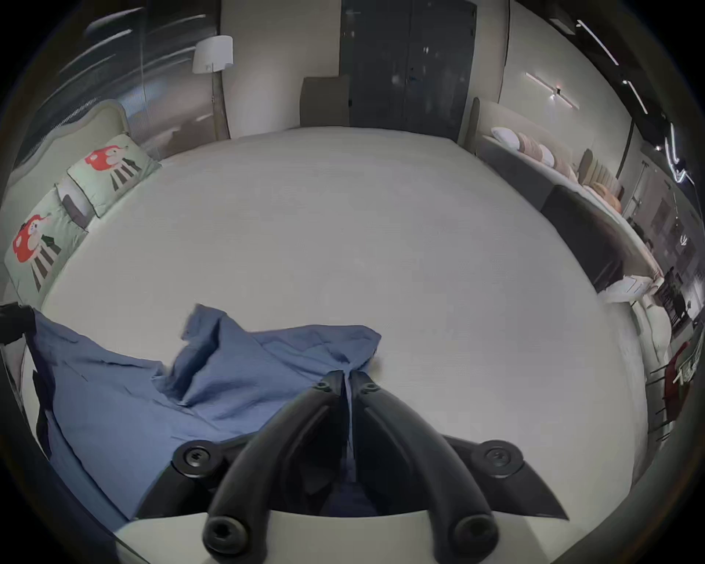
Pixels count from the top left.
Now find how far point 233,403 is from point 233,412. Give it in cm. Leave out the unit.
=> 0.7
Point 354,251 is less than 10 cm from camera, true?
=> No.
Which is closer to where the photo was taken from, point 233,403 or point 354,124?
=> point 233,403
What's the z-distance of point 484,438 from the camera? Give it in cm. Leave out the unit.
=> 10.9
